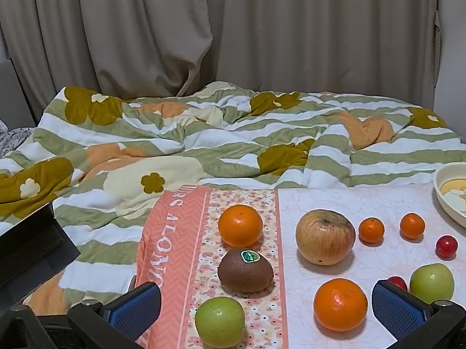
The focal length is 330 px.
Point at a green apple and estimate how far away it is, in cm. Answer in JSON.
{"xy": [220, 321], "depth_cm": 29.9}
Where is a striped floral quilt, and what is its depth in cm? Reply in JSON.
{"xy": [223, 141], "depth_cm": 102.8}
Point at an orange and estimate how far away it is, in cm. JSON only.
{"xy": [340, 303], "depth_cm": 31.6}
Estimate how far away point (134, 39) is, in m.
1.227
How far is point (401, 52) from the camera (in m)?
1.443
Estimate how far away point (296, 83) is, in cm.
156.0
